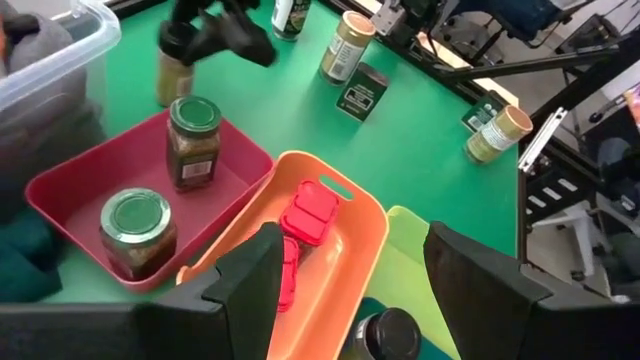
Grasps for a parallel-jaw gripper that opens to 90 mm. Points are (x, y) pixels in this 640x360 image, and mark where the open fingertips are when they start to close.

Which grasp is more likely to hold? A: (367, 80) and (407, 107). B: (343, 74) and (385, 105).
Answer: B

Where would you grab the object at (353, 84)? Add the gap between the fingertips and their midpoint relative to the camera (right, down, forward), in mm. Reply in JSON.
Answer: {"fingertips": [[344, 77], [383, 98]], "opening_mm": 72, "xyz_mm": [67, -155, 527]}

